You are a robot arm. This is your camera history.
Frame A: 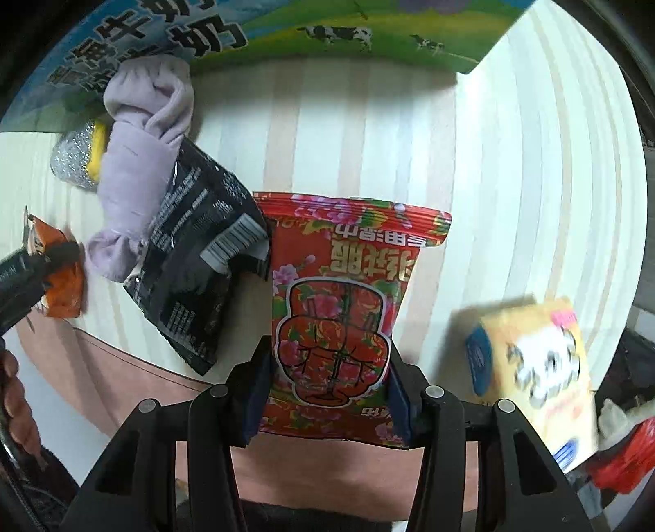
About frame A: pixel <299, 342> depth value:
0.086 metres
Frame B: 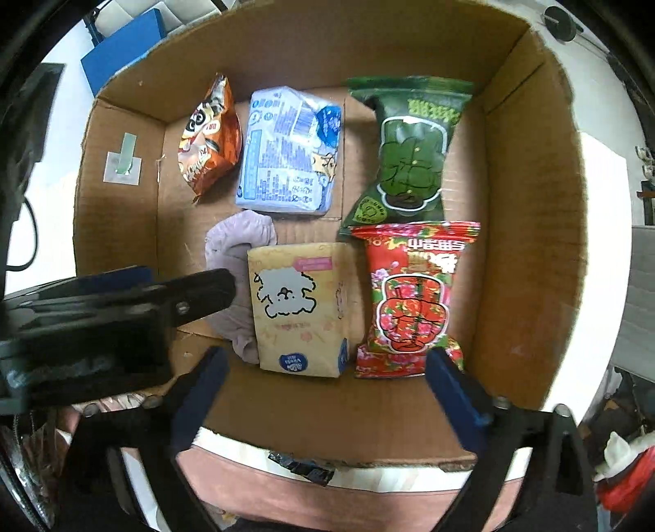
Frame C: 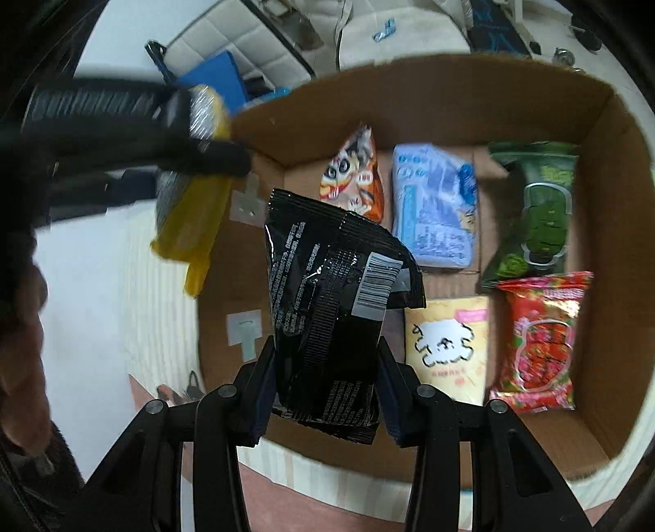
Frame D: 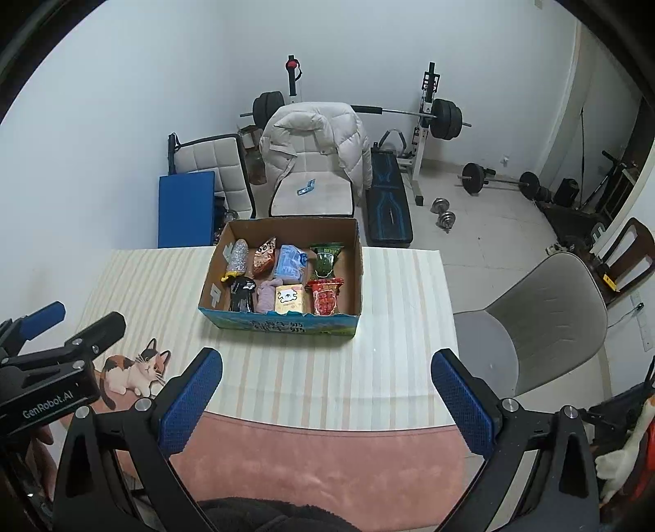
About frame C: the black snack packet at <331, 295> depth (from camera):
0.091 metres
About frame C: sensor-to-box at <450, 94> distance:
0.122 metres
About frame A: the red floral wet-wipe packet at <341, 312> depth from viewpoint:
0.082 metres
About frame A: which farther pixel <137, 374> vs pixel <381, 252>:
pixel <137, 374>
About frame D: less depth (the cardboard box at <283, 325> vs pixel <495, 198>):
the cardboard box at <283, 325>
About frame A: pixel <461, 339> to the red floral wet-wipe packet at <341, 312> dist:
0.085 metres
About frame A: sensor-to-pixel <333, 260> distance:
0.078 metres
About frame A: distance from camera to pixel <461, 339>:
0.123 metres
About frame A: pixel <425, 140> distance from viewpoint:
0.098 metres
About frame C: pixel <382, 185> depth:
0.217 metres
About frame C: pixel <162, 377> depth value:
0.401 metres
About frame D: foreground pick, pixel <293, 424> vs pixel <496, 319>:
pixel <293, 424>
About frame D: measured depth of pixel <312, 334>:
0.537 metres
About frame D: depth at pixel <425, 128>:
1.520 metres
